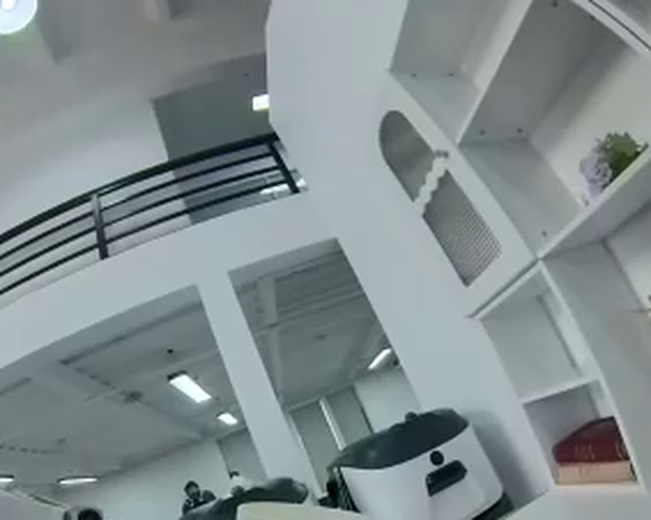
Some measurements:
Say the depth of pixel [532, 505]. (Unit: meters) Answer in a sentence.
The estimated depth of pixel [532, 505] from the camera is 0.62 m.
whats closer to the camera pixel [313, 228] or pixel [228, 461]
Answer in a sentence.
Between pixel [313, 228] and pixel [228, 461], the one that comes first in depth is pixel [313, 228].
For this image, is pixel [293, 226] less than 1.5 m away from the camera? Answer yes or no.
no
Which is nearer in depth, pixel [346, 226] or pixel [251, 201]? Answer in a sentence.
In the depth comparison of pixel [346, 226] and pixel [251, 201], the closer one is pixel [346, 226].
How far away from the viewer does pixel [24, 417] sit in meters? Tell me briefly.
The photo places pixel [24, 417] at a depth of 2.60 m.
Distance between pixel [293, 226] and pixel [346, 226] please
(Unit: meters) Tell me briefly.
Between pixel [293, 226] and pixel [346, 226], the distance is 0.40 m.
